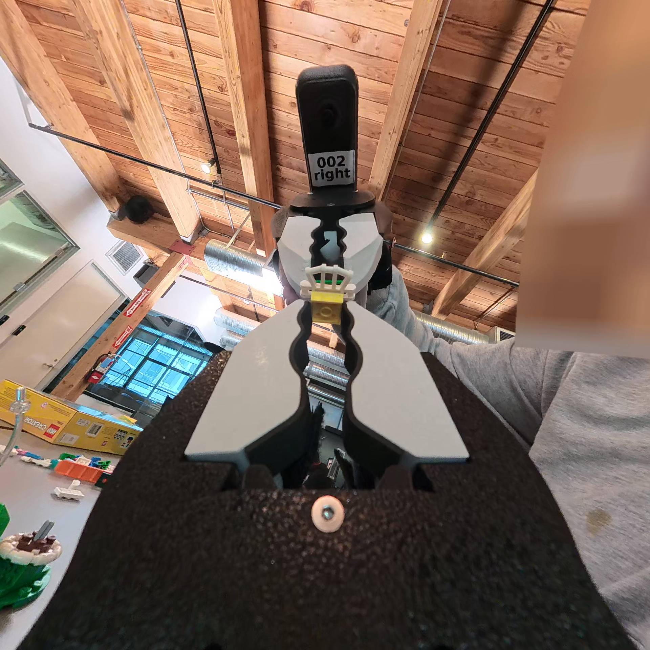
What's the 3D distance the yellow plate near 326,312 to the surface at 537,101?
Answer: Around 272.8 cm.
Is it the case that the yellow plate near 326,312 is closer to the camera than the surface at 260,211? Write 1 for yes and 0 for no.
Answer: 1
What distance separates the surface at 229,72 from the camera?
Answer: Around 202.5 cm.
